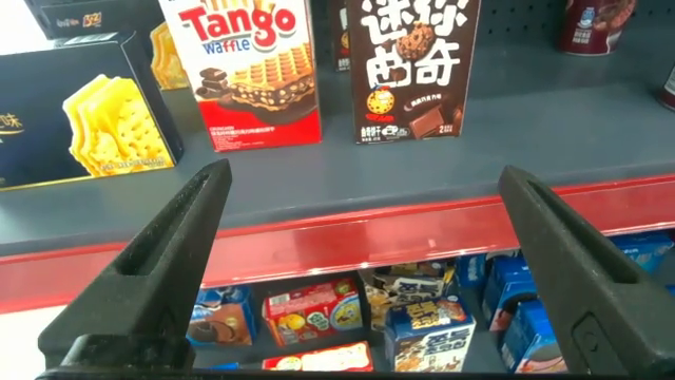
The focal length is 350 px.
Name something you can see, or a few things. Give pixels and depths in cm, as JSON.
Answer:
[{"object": "waffle box", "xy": [253, 69], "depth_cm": 26.2}, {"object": "black biscuit box", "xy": [80, 106], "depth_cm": 25.8}]

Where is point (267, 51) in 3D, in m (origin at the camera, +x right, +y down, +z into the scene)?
(-0.052, -0.104, 0.254)

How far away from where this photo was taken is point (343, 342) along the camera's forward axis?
600 mm

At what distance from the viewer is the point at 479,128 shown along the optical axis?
312mm

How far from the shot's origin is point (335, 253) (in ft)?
0.808

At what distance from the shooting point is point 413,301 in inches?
21.10

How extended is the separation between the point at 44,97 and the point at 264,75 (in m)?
0.161

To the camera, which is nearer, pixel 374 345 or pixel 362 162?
pixel 362 162

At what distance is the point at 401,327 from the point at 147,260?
0.419m

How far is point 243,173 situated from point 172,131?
7.7 cm

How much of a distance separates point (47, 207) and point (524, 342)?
1.909ft

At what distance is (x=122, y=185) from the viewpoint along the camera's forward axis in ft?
0.946

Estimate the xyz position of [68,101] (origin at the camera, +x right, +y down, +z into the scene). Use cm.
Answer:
(-20.1, -6.8, 25.5)

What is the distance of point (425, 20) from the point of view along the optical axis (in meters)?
0.239

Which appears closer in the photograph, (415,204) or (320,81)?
(415,204)

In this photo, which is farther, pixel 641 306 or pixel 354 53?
pixel 354 53

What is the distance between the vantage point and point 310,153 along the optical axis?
0.976 ft

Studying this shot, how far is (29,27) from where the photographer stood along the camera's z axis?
0.398 metres
